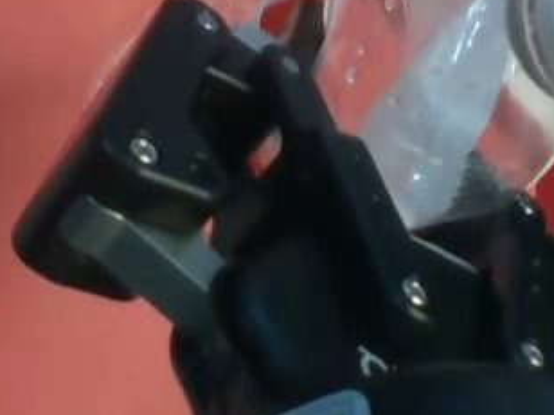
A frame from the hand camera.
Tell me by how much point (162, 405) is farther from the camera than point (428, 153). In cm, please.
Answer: 20.6
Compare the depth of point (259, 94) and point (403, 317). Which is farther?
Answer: point (259, 94)
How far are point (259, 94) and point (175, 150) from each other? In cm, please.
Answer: 3.2
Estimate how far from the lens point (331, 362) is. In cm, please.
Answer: 13.6
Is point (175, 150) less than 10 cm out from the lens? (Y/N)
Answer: N.
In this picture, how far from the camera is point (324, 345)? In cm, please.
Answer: 13.8
